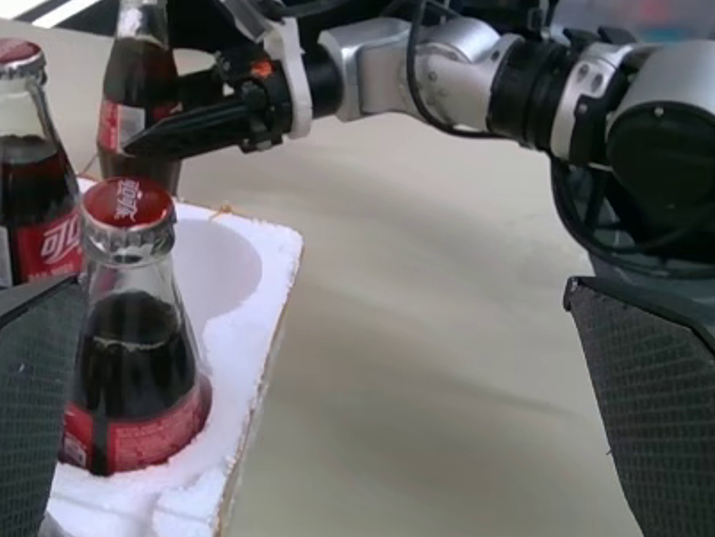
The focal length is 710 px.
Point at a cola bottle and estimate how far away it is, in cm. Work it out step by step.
Pixel: (139, 91)
Endpoints: (104, 82), (175, 82)
Size in pixels = 175 − 104 = 71 px
Real size ≈ 4.2 cm
Distance = focal length × real size / size in pixels = 710 × 4.2 / 71 = 42.0 cm
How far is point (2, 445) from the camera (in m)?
0.072
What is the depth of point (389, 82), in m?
0.425
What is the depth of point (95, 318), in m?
0.217
